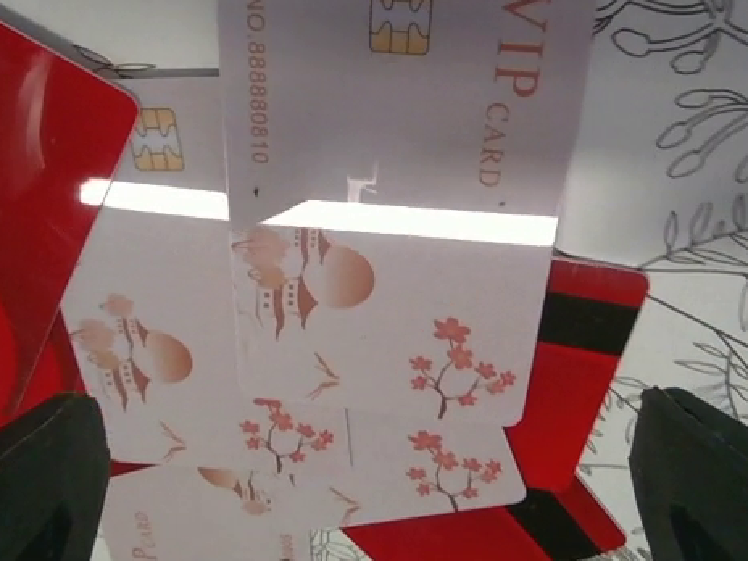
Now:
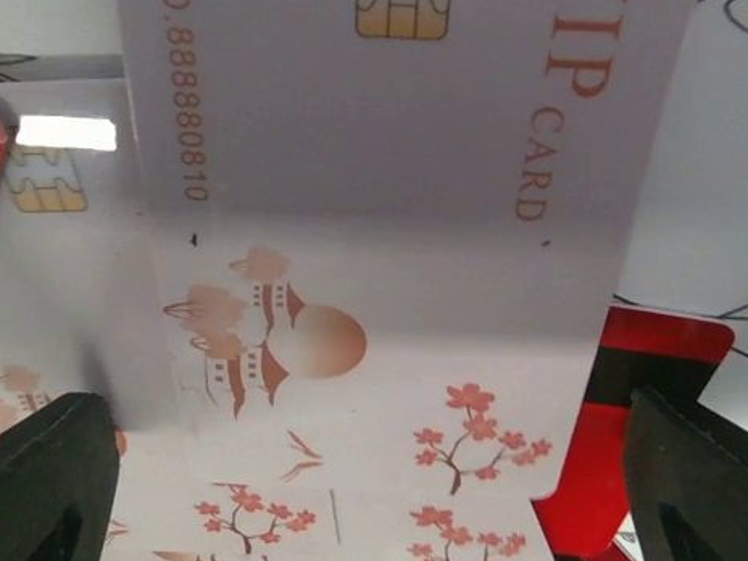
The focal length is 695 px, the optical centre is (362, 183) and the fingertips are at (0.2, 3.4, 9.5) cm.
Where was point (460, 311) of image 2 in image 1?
[442, 256]
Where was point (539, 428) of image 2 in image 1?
[505, 360]
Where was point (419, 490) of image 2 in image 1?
[415, 414]
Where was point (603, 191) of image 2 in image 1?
[540, 165]
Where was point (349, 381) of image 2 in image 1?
[361, 311]
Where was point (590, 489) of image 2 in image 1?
[550, 419]
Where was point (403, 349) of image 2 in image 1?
[401, 284]
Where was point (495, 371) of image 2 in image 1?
[470, 307]
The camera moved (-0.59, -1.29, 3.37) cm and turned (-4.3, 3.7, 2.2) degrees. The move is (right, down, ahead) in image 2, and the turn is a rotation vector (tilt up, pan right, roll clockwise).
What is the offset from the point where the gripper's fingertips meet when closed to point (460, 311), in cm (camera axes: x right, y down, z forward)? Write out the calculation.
Same point in image 1: (442, 256)
Lens distortion: small
Corrected for the turn = (442, 256) rotated by (4.3, -3.7, -2.2) degrees = (398, 201)
Shift in y = 201 - 311 = -110 px
Pixels from centre = 201 - 183 = 18 px
Depth = (focal length × move down - pixels from centre × move ahead) / shift = (695 × (-1.29) - 18 × 3.37) / (-110) = (-896.55 - 60.66) / (-110) = -957.21 / (-110) = 8.7 cm
Right of the camera = (x - centre x) × depth / focal length = (460 - 362) × 8.7 / 695 = 1.2 cm
Down from the camera = (y - centre y) × depth / focal length = (311 - 183) × 8.7 / 695 = 1.6 cm
From the fingertips = (right, down, depth) - fingertips = (1.2, 1.6, 8.7) - (0.2, 3.4, 9.5) = (1.0, -1.8, -0.8) cm
Between the fingers? no
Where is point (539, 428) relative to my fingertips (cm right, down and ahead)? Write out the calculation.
Same point in image 1: (505, 360)
Lens distortion: small
Corrected for the turn = (505, 360) rotated by (4.3, -3.7, -2.2) degrees = (462, 299)
Shift in y = 299 - 428 = -129 px
Pixels from centre = 299 - 183 = 116 px
Depth = (focal length × move down - pixels from centre × move ahead) / shift = (695 × (-1.29) - 116 × 3.37) / (-129) = (-896.55 - 390.92) / (-129) = -1287.47 / (-129) = 10.0 cm
Right of the camera = (x - centre x) × depth / focal length = (539 - 362) × 10.0 / 695 = 2.5 cm
Down from the camera = (y - centre y) × depth / focal length = (428 - 183) × 10.0 / 695 = 3.5 cm
From the fingertips = (right, down, depth) - fingertips = (2.5, 3.5, 10.0) - (0.2, 3.4, 9.5) = (2.3, 0.1, 0.5) cm
Between the fingers? maybe
